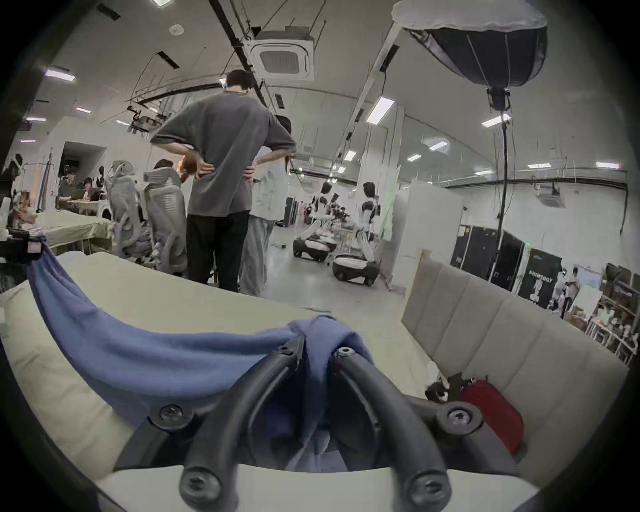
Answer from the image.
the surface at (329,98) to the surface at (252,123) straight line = 5.94 m.
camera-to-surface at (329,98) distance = 4.68 m.
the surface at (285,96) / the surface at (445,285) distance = 6.87 m.
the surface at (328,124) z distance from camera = 5.34 m.
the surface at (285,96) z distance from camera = 4.69 m.
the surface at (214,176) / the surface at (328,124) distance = 6.16 m.
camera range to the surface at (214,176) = 0.73 m.
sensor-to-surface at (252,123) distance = 0.73 m.
